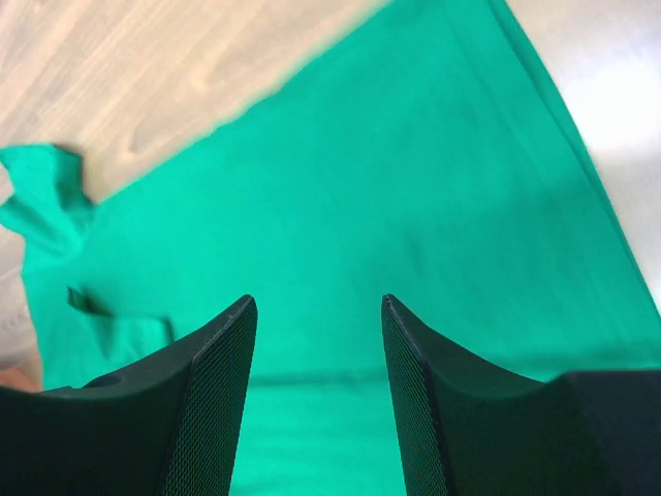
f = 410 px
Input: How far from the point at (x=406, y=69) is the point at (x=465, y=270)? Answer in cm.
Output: 12.4 centimetres.
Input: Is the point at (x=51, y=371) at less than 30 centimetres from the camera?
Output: No.
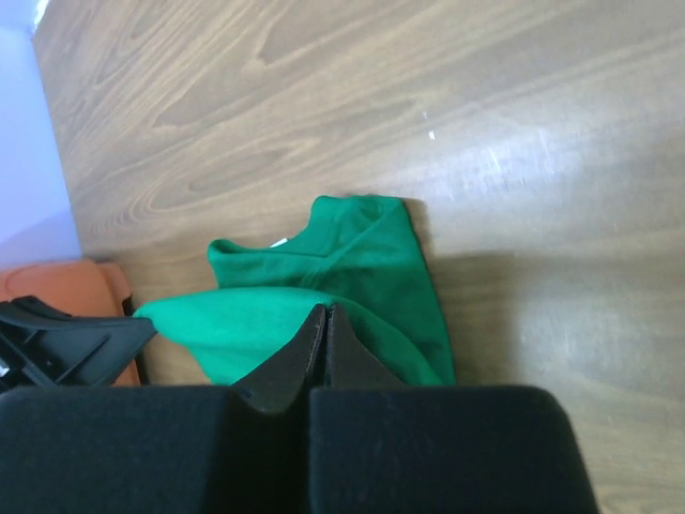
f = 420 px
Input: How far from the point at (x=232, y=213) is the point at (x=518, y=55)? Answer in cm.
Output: 25.4 centimetres.
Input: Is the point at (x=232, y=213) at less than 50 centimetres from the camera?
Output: Yes.
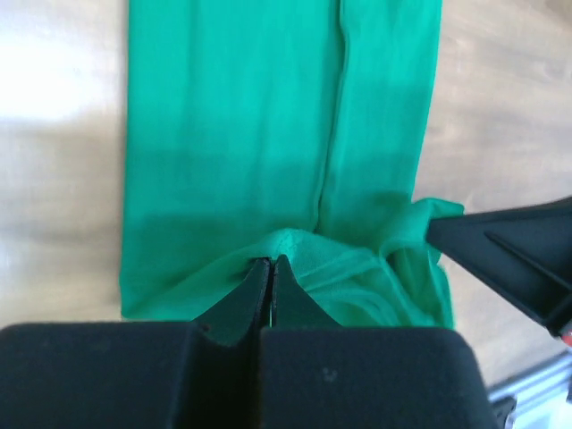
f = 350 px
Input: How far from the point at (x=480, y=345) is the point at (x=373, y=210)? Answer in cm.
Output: 28.5 centimetres.
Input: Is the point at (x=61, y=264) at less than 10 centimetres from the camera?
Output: No.
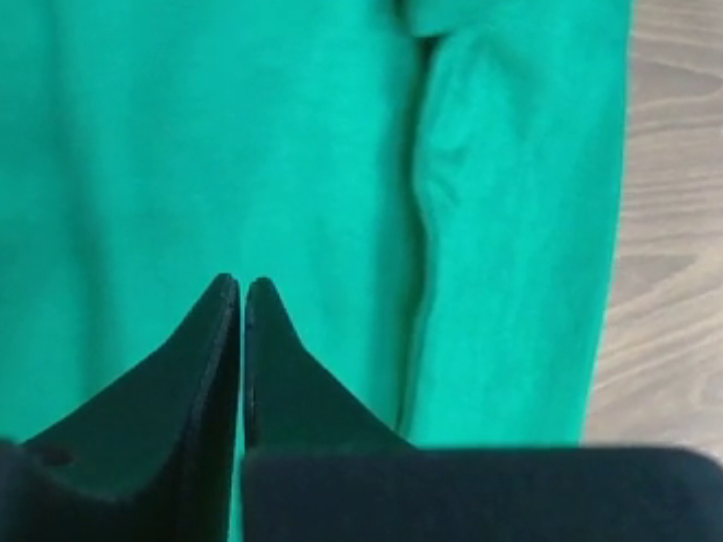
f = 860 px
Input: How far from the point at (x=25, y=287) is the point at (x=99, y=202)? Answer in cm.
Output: 2.5 centimetres.
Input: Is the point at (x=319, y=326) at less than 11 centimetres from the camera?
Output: No.
